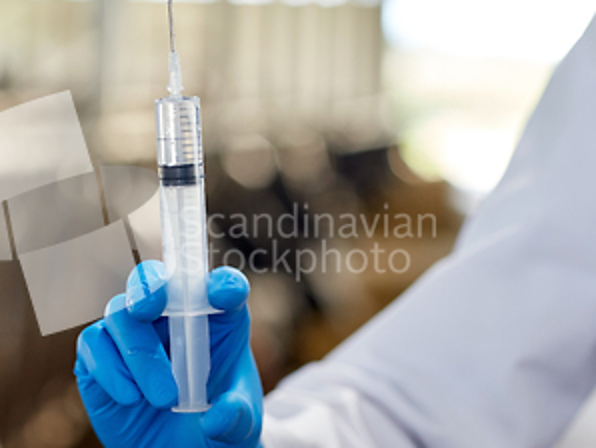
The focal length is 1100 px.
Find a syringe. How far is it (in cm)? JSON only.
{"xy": [185, 237], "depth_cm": 50.1}
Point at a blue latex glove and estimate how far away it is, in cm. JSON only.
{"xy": [151, 395], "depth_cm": 49.3}
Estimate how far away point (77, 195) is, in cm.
53.1
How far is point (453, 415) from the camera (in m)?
0.721
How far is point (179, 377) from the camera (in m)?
0.506
